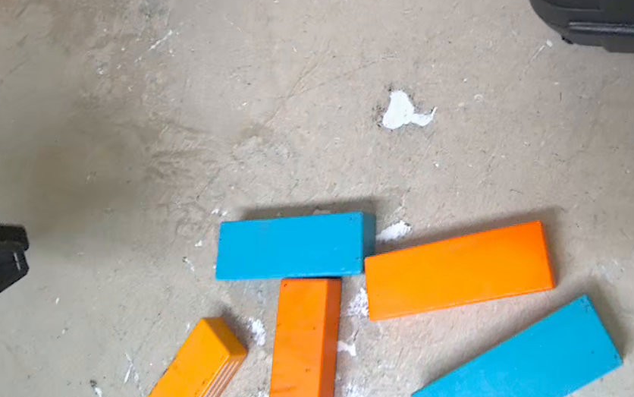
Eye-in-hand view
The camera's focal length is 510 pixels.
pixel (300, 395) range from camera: 0.27 m.
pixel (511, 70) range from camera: 0.25 m.
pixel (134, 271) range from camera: 0.36 m.
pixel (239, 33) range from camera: 0.35 m.
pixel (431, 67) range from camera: 0.27 m.
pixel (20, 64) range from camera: 0.47 m.
